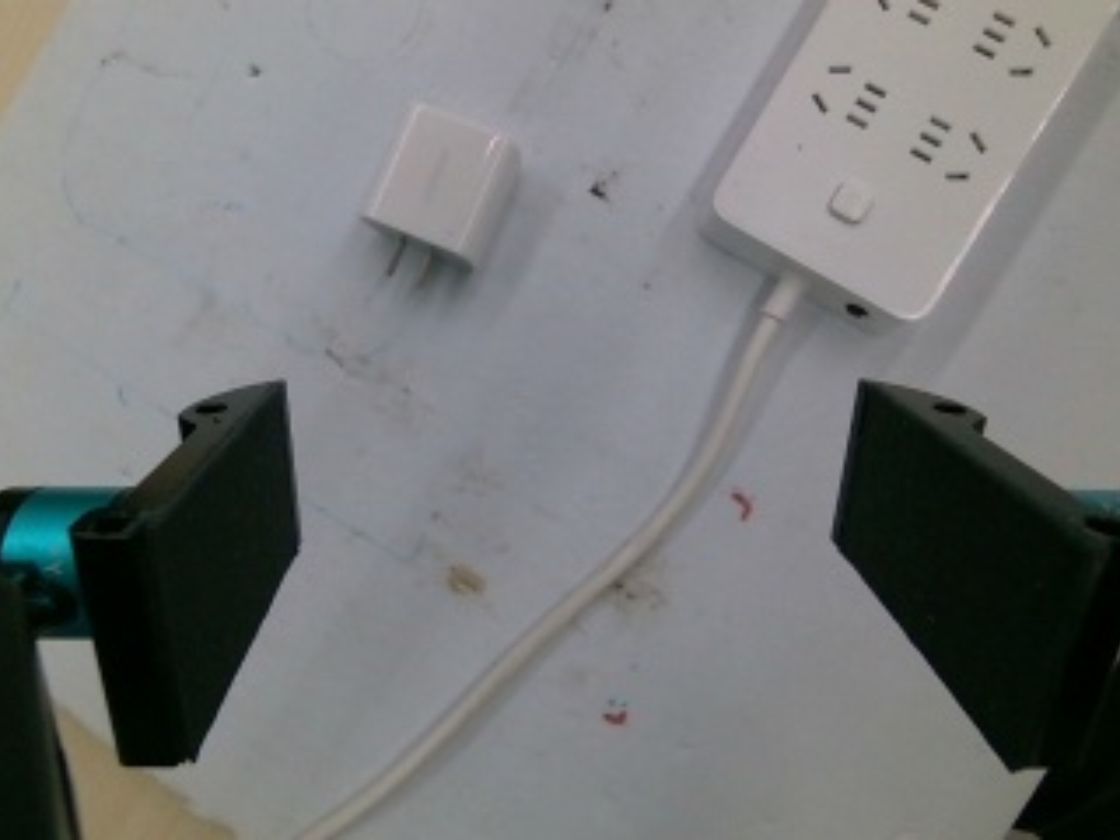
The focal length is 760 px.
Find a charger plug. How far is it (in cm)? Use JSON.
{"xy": [442, 169], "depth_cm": 28.4}
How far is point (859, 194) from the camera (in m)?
0.26
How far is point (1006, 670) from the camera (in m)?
0.08
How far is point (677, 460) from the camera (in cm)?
29.5
